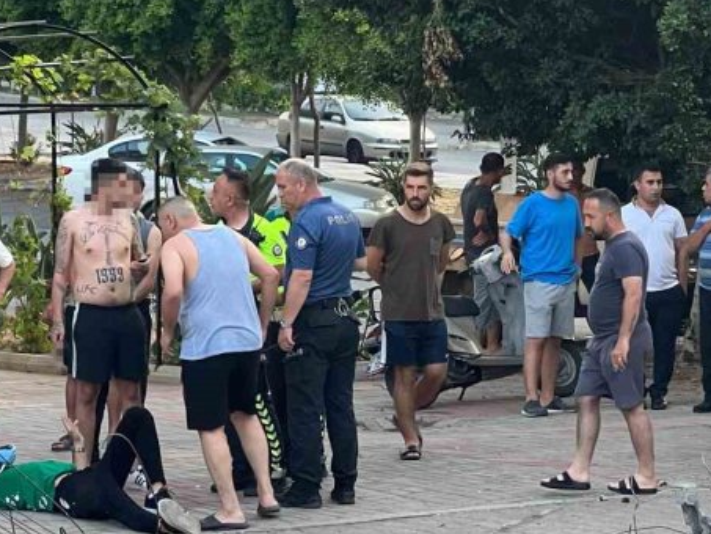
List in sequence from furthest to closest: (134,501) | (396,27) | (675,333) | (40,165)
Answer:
(40,165) → (396,27) → (675,333) → (134,501)

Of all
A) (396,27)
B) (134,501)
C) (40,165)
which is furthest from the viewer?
(40,165)

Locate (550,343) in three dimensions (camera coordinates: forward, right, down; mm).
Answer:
(14156, 1368, 535)

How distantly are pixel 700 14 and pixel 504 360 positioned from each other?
3347 millimetres

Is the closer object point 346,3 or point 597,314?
point 597,314

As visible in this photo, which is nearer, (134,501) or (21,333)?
(134,501)

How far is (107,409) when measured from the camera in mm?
12402

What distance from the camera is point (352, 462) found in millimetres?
10685

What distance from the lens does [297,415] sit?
34.6 feet

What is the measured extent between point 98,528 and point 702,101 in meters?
8.07

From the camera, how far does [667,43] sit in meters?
16.1

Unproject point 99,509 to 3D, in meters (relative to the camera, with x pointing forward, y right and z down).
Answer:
(10.09, -1.27, 1.21)

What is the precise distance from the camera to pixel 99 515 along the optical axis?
1013cm

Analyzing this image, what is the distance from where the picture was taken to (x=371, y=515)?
34.1ft

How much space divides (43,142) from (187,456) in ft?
118

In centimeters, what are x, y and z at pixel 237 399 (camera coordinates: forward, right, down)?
(1019, -59, 67)

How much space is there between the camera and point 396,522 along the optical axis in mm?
10220

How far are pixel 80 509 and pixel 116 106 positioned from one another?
23.2 feet

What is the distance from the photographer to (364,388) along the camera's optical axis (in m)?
15.8

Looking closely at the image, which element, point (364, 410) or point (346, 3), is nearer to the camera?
point (364, 410)

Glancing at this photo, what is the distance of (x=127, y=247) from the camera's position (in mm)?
11034

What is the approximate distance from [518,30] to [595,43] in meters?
0.98

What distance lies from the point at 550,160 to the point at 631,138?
2261 mm
